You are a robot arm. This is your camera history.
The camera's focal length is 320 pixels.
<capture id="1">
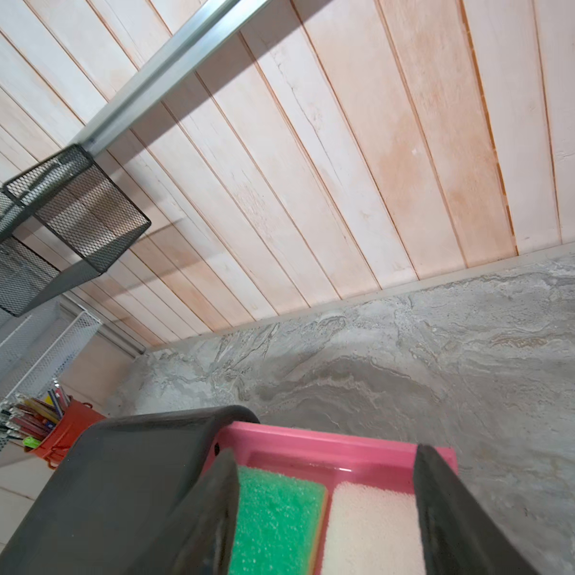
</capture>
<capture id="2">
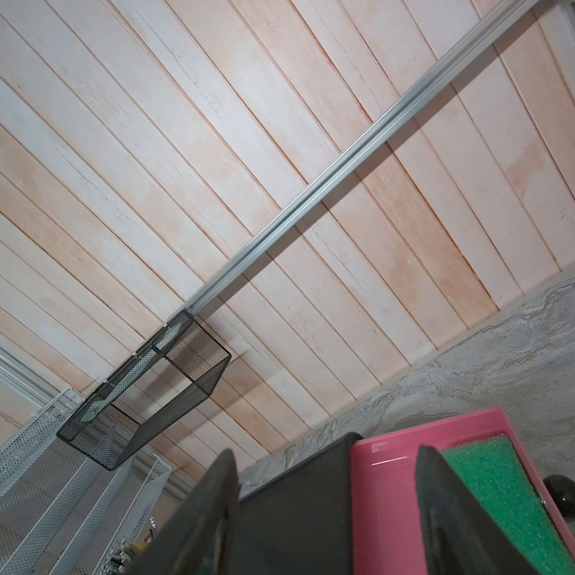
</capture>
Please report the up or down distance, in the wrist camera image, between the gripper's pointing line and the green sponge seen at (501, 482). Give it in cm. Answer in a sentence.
In the eye-in-hand camera, the up/down gap between the gripper's aim and the green sponge seen at (501, 482) is 18.3 centimeters down.
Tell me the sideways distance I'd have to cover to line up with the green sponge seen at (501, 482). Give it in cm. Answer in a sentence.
Centering the tool tip on the green sponge seen at (501, 482) calls for a sideways translation of 14.9 centimeters to the right.
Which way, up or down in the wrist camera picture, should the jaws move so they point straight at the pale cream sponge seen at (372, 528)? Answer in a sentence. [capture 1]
In the wrist camera frame, the gripper points at the pale cream sponge seen at (372, 528) by going down.
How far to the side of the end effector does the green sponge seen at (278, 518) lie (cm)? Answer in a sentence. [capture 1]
Measured sideways from the fingers, the position of the green sponge seen at (278, 518) is 3.5 centimeters to the left.
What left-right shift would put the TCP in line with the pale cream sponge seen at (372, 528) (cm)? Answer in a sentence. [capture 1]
Relative to the jaws, the side-to-side position of the pale cream sponge seen at (372, 528) is 2.4 centimeters to the right.
